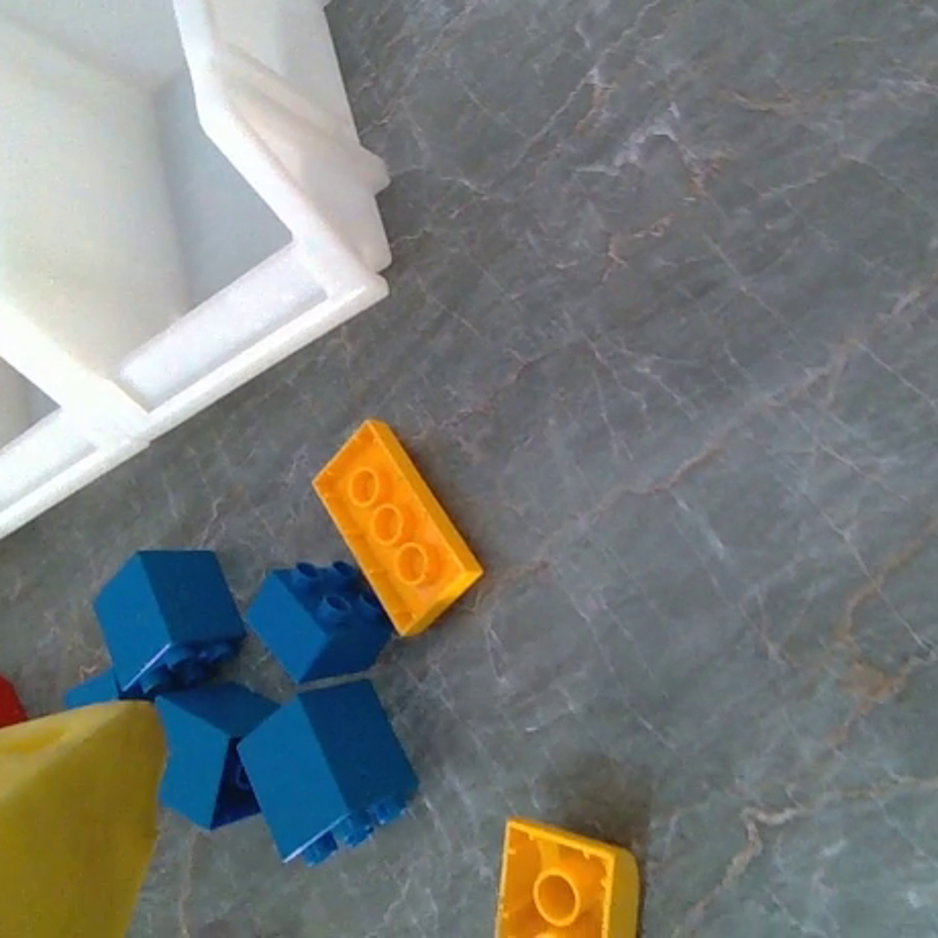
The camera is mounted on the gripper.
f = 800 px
pointing at the blue brick at pixel (327, 765): required horizontal and vertical move
A: left: 6.9 centimetres, up: 11.2 centimetres
B: left: 6.9 centimetres, down: 11.2 centimetres
C: right: 6.9 centimetres, down: 11.2 centimetres
D: right: 6.9 centimetres, up: 11.2 centimetres
Answer: B
Robot, how far are your fingertips from the yellow lego at pixel (404, 541)?
A: 31.1 centimetres
B: 4.8 centimetres
C: 8.9 centimetres
D: 16.7 centimetres
Answer: D
What's the approach distance from the fingertips to the blue brick at pixel (327, 765)?
A: 16.1 centimetres
B: 9.7 centimetres
Answer: B
